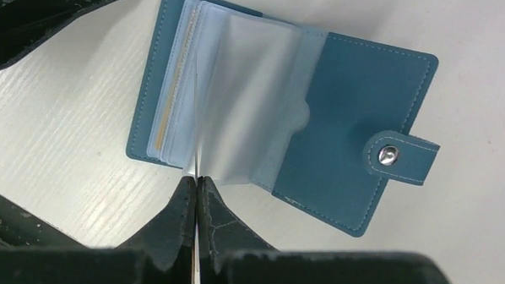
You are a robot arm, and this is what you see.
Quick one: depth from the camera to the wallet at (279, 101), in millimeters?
Roughly 213 millimeters from the viewpoint.
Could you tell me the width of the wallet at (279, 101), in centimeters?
That'd be about 10 centimeters.
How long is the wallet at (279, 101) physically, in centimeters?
16 centimeters, roughly.
